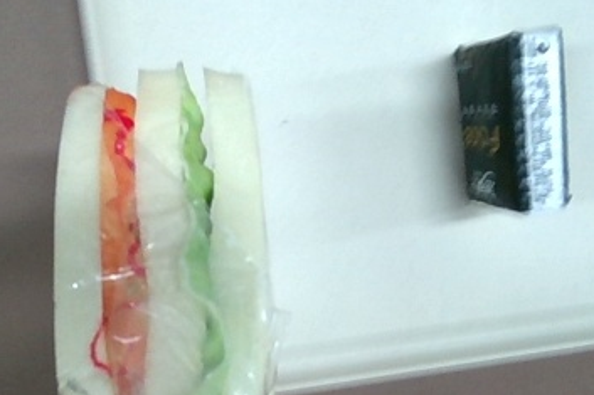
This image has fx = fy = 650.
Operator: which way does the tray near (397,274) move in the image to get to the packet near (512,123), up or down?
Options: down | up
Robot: up
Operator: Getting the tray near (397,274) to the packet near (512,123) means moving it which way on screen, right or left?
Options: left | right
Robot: right
